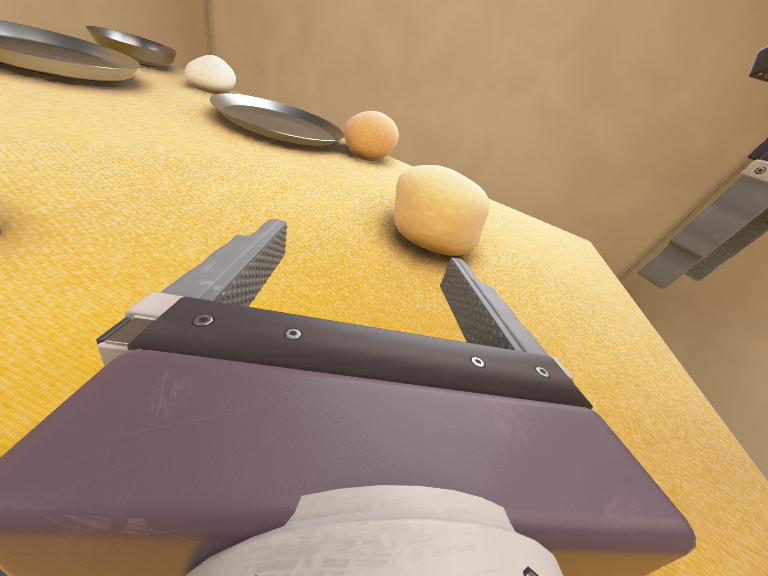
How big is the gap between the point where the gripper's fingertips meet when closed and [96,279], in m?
0.275

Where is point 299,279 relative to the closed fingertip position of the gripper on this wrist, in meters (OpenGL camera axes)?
(-0.097, -0.011, -0.156)

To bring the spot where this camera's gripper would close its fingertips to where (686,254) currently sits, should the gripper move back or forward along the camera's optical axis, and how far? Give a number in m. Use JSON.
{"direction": "forward", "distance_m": 0.049}

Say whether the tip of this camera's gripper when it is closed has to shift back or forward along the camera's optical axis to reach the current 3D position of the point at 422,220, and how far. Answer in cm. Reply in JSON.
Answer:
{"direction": "forward", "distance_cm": 24.3}

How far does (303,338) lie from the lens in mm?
67

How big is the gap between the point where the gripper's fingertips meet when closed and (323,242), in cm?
25.4

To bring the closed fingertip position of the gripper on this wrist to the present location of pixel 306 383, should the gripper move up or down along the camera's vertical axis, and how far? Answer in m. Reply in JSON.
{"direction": "down", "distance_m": 0.041}

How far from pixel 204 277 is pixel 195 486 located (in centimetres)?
7.7

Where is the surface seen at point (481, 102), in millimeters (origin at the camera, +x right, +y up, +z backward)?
(618, 1176, -1705)

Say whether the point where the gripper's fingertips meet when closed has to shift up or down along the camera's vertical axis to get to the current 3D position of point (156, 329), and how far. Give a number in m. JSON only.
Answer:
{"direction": "down", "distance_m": 0.031}

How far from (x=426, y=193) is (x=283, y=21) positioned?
226.1cm

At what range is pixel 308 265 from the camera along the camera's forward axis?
0.366 m

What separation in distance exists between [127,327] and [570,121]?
2202mm

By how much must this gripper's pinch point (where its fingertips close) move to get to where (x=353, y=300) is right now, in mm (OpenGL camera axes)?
(-29, -38, -157)

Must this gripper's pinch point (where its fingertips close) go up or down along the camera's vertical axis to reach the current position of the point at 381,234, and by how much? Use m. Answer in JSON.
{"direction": "up", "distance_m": 0.077}

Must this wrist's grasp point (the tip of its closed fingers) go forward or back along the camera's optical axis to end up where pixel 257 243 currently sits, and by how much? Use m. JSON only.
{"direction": "back", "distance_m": 0.052}

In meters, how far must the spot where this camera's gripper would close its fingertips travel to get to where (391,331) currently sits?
0.112

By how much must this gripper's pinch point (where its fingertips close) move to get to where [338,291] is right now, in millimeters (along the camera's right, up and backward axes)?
(-48, -26, -161)

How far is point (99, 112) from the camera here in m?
0.528

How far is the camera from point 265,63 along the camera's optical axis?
1978mm
